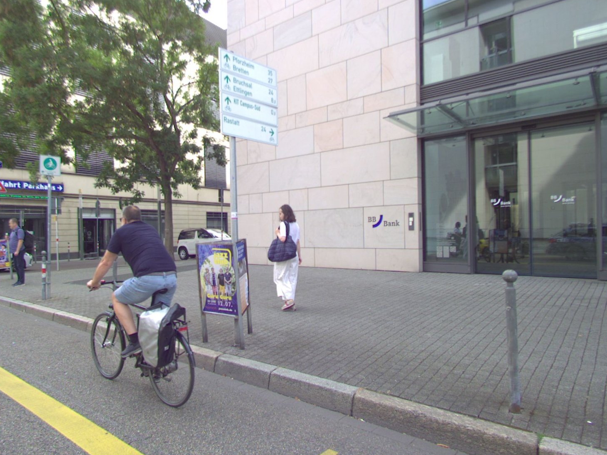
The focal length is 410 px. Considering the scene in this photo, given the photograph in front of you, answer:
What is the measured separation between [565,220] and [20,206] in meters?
26.9

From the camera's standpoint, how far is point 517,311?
6285 millimetres

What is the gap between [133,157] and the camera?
59.8 feet

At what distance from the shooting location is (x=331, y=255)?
478 inches

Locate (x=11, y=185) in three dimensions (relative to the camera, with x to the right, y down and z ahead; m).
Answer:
(-17.39, -2.42, 23.11)

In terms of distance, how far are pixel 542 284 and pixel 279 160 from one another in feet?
25.7

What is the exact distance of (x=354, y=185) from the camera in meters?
11.8

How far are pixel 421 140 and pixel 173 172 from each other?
12.8 m

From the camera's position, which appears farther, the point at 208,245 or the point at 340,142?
the point at 340,142

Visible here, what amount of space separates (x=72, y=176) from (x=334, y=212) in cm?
2215

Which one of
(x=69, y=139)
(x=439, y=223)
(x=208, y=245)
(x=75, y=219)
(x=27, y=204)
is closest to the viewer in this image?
(x=208, y=245)

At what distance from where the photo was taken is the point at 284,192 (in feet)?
43.3

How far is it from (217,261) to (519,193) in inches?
997

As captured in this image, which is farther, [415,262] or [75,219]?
[75,219]

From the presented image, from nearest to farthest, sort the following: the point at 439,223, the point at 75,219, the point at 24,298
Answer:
the point at 24,298 < the point at 439,223 < the point at 75,219

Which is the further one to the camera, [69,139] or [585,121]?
[69,139]

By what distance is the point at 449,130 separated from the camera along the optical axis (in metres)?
10.3

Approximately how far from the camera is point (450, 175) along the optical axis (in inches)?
1109

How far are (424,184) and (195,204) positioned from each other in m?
28.7

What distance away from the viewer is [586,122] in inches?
364

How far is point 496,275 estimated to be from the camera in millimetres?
10042

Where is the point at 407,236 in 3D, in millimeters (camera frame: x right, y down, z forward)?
(2630, 223, 10935)

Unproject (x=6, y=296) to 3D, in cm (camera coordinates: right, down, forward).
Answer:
(-709, 161, 923)
